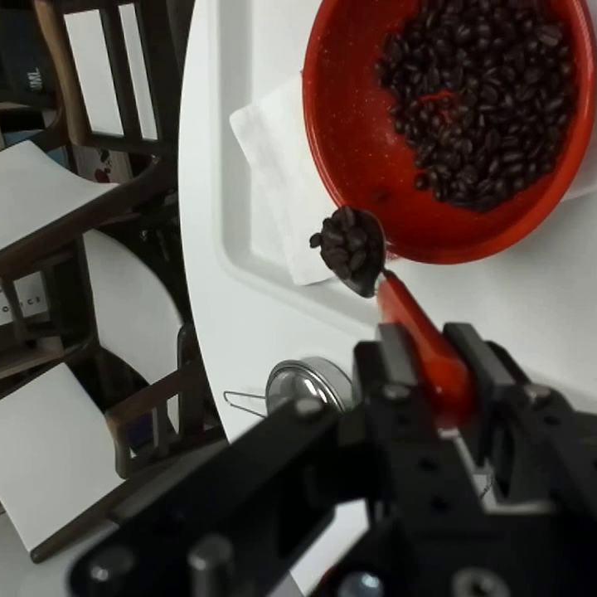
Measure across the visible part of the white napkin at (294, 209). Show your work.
Actual size ≈ 13.8 cm
Endpoints: (264, 96), (314, 283)
Size in the image = √((314 − 264)² + (283 − 96)²) = 194 px
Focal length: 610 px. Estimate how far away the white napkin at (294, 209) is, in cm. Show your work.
Depth = focal length × actual size / size in the image = 610 × 13.8 / 194 = 43.4 cm
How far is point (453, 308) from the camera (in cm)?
37.5
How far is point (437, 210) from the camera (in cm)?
34.2
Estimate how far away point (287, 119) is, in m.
0.427
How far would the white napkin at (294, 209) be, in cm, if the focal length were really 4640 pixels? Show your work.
Depth = focal length × actual size / size in the image = 4640 × 13.8 / 194 = 330.1 cm
